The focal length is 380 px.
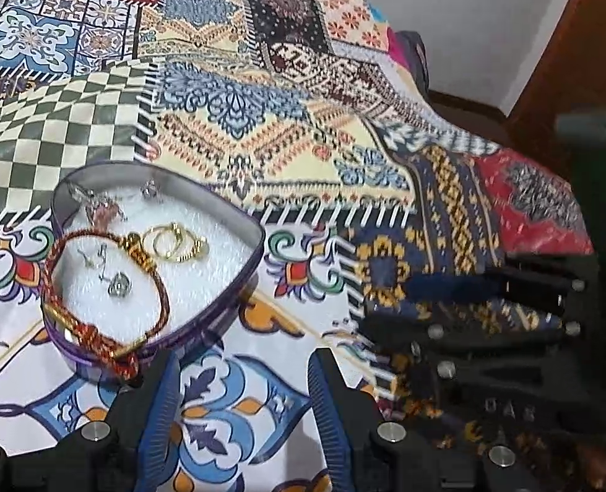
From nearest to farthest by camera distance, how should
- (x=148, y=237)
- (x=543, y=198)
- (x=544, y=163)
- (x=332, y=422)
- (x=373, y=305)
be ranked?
(x=332, y=422) → (x=148, y=237) → (x=373, y=305) → (x=543, y=198) → (x=544, y=163)

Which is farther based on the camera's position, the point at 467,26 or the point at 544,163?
the point at 544,163

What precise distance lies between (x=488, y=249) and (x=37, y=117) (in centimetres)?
32.4

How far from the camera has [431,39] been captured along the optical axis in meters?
1.55

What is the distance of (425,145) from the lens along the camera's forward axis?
1.003 ft

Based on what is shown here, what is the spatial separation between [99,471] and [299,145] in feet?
0.69

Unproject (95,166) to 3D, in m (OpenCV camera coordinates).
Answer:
(-0.099, -0.040, 0.162)

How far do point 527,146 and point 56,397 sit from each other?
2283mm

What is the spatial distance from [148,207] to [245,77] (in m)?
0.21

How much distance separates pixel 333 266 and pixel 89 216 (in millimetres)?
132

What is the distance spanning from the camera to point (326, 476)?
13.7 cm

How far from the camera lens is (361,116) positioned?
1.012ft

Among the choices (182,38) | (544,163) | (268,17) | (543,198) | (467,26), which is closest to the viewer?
(543,198)

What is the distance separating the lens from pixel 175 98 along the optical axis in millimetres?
220

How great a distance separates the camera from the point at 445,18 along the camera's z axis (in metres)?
1.46

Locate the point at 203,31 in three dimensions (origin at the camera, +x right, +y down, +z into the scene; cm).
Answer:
(-13.2, -31.4, 47.7)

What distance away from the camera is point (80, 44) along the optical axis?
0.39 meters

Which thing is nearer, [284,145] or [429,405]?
[429,405]

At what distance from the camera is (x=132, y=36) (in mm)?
432

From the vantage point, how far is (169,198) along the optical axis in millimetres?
178

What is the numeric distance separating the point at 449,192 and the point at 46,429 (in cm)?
28.2

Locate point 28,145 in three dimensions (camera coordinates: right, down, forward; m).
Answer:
(-0.152, -0.060, 0.168)

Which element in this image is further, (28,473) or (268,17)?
(268,17)
